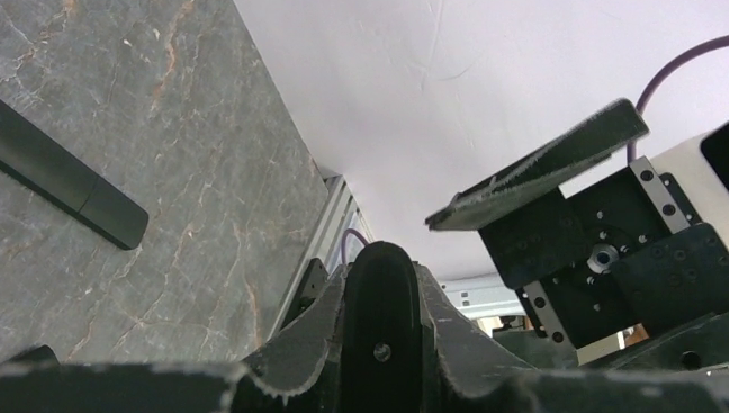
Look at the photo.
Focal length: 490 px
Input: Quick one: the spot at (555,271) nearer the lens than the spot at (448,337)? Return a boolean.
Output: False
Input: Estimate the distance between the camera and the spot at (368,14).
Output: Roughly 697 mm
Input: What is the true 3D distance from the spot at (278,81) to the spot at (374,305)?
Output: Roughly 706 mm
